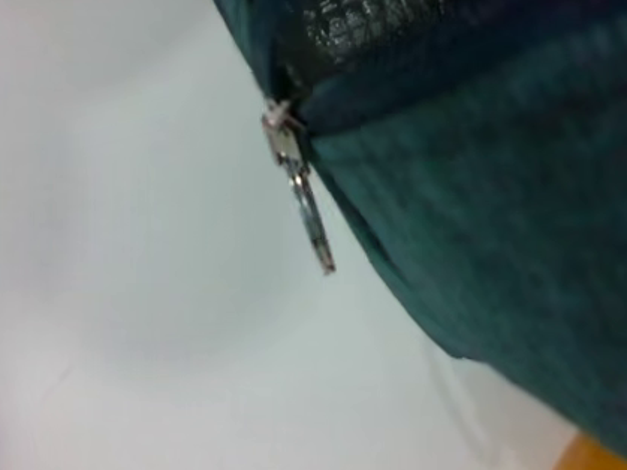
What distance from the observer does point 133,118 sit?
0.24 meters

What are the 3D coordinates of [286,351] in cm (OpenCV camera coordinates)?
(-0.7, 2.9, 22.6)

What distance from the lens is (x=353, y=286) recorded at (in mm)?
225

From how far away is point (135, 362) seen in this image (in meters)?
0.23

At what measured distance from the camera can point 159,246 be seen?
0.762ft

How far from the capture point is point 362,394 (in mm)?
222

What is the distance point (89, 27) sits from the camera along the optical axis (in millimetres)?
241

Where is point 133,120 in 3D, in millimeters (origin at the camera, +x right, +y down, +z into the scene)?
(-46, -29, 237)

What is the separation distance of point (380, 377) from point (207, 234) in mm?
57

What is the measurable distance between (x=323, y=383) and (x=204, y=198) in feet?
0.18

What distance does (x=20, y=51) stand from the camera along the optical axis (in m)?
0.24

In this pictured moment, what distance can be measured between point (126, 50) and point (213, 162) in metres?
0.04

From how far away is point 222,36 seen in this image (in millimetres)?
236

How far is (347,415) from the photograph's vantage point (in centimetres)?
22.2

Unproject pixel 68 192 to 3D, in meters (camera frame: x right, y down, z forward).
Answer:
(-0.062, -0.011, 0.237)

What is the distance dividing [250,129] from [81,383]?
76 millimetres

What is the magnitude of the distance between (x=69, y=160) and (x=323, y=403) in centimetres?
9.0

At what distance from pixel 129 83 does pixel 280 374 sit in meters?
0.08
